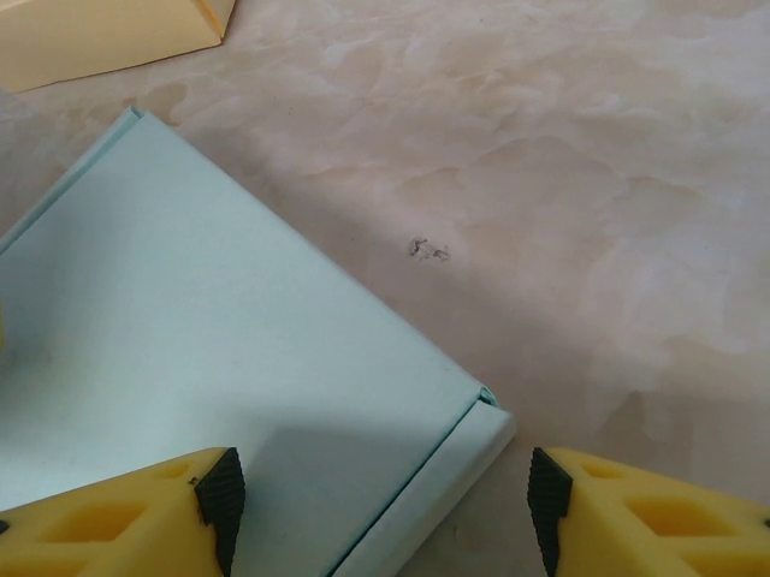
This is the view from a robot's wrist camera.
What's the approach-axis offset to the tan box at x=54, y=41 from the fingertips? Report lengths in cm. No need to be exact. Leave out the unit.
19

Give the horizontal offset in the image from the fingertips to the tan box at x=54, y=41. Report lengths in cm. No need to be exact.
left: 16

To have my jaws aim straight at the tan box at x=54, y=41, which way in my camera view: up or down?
up

